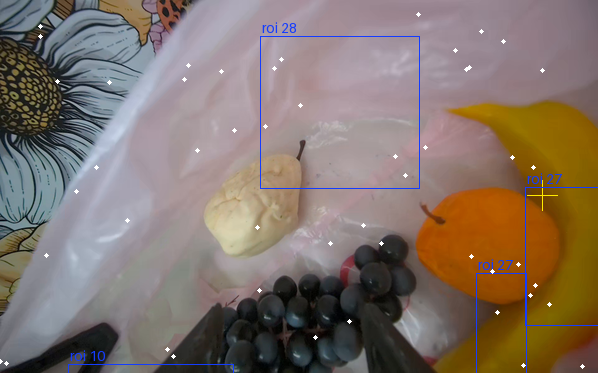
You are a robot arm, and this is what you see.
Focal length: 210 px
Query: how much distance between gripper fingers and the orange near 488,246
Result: 9.6 cm.
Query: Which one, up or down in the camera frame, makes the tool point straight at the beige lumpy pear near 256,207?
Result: Up.
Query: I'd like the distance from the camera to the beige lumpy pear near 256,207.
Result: 14.6 cm.
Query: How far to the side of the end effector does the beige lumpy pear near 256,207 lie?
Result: 2.4 cm left.
